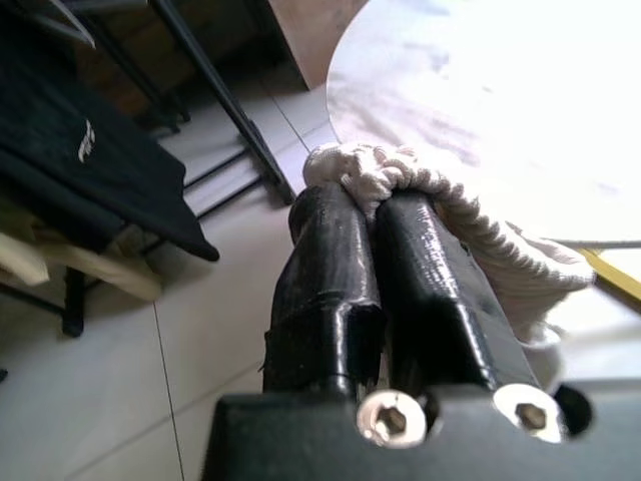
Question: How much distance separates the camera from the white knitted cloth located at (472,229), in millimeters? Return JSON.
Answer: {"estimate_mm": 90}

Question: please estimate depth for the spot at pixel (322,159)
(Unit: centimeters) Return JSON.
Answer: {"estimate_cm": 9.3}

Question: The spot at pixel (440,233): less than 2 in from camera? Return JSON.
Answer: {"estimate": false}

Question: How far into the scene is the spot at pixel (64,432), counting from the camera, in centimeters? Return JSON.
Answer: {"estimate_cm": 87.3}

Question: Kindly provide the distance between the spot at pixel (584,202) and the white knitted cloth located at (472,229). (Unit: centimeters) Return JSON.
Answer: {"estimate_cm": 21.8}

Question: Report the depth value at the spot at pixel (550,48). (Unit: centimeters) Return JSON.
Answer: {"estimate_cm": 36.8}

